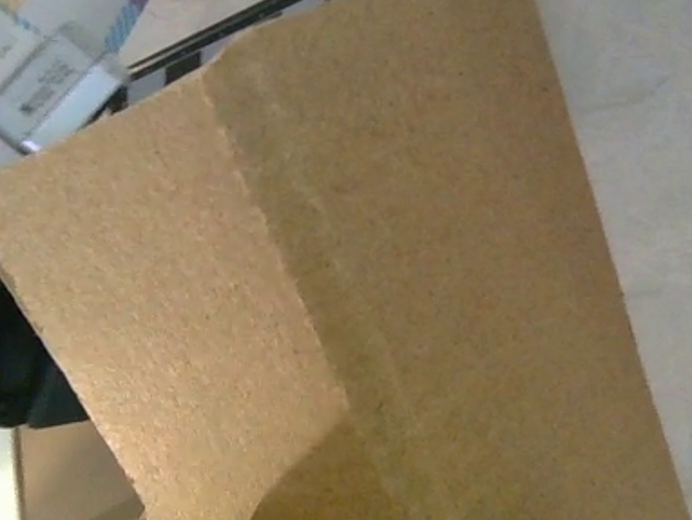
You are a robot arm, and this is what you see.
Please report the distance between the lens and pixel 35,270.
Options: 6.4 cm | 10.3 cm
10.3 cm
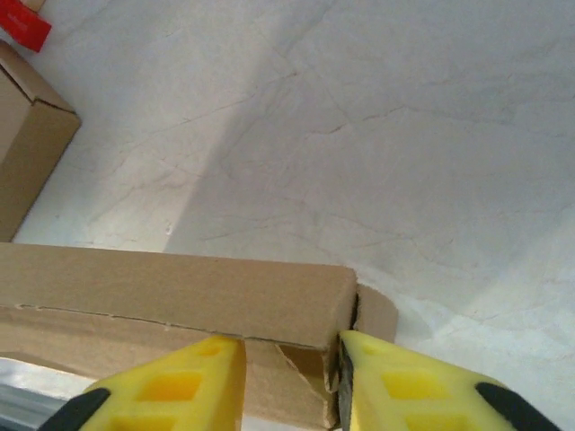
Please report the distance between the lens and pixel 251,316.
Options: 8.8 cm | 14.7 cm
8.8 cm
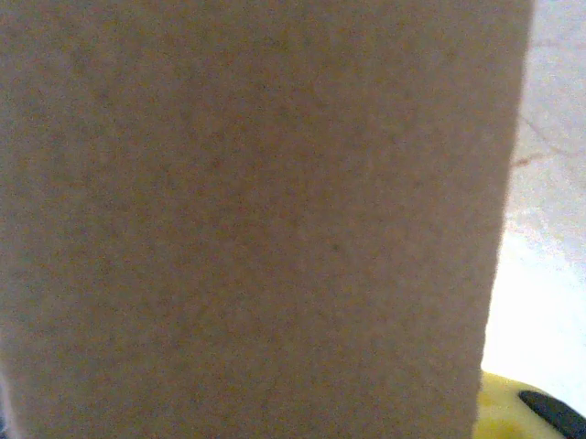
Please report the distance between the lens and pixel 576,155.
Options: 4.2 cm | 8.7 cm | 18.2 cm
8.7 cm
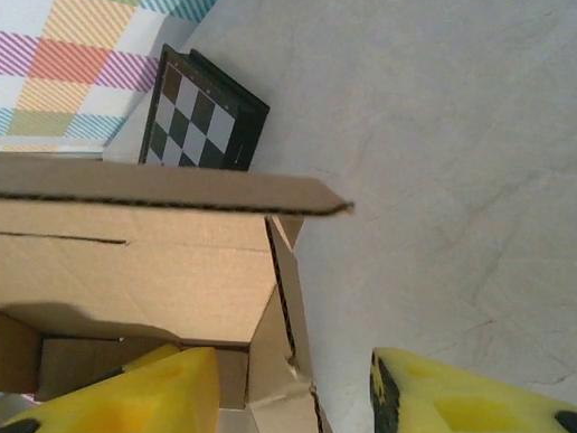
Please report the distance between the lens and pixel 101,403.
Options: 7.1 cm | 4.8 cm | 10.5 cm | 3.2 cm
7.1 cm
